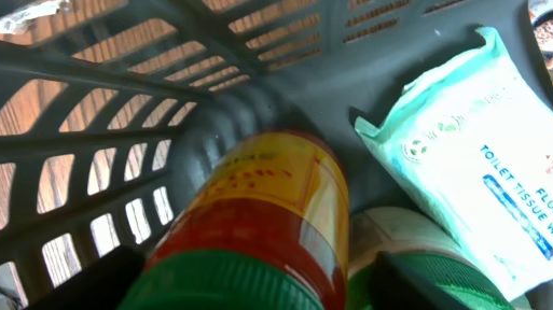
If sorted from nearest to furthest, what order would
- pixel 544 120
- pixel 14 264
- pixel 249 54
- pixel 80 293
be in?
pixel 80 293 < pixel 14 264 < pixel 249 54 < pixel 544 120

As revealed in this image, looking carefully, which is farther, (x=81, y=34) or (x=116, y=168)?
(x=116, y=168)

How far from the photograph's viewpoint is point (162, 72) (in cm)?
11.6

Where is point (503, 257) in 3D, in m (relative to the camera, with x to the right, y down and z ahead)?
(0.106, 0.048, 0.171)

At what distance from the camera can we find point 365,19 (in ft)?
0.45

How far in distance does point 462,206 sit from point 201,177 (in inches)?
5.39

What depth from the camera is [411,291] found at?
75 millimetres

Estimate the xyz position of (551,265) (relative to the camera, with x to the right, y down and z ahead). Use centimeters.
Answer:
(12.5, 5.0, 16.9)

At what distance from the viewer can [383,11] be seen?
13.3 cm

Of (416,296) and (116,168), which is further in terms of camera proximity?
(116,168)

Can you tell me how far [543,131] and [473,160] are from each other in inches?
1.21

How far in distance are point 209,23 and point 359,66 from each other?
4.42 inches

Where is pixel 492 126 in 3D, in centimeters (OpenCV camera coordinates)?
(9.8, -1.3, 16.4)

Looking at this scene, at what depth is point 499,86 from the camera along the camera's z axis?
16.2 cm

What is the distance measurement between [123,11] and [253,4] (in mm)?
33

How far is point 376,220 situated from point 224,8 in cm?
13.1

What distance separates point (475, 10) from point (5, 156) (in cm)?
19.5

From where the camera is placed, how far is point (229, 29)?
0.10 m

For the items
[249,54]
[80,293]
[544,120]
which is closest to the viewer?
[80,293]

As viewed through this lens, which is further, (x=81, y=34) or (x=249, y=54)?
(x=249, y=54)

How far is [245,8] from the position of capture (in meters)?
0.09

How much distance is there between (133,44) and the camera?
0.09 m

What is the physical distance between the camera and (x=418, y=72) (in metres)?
0.18
